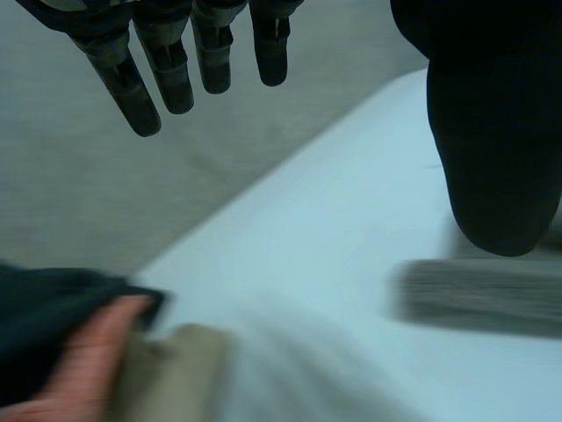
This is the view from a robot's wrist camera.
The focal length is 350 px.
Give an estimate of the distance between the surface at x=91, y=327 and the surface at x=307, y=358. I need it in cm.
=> 16 cm
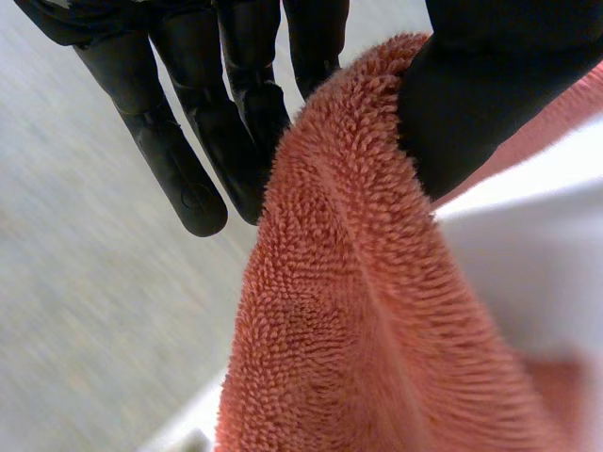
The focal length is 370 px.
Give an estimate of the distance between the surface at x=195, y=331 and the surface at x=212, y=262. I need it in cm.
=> 12 cm
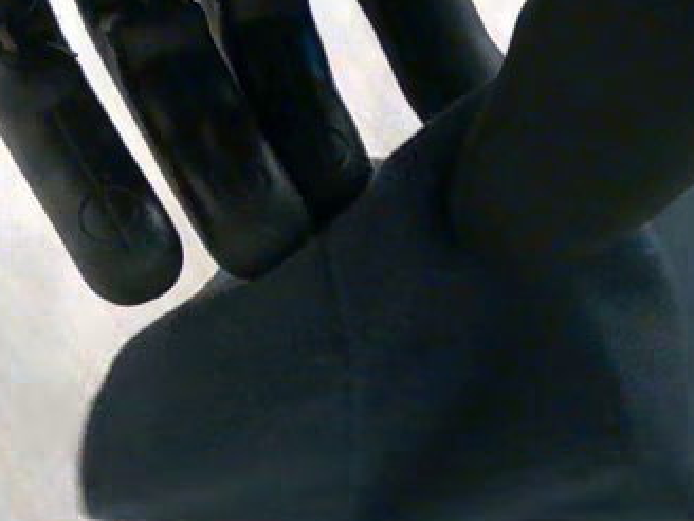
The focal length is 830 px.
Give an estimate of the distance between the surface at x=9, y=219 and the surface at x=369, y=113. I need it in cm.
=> 29 cm
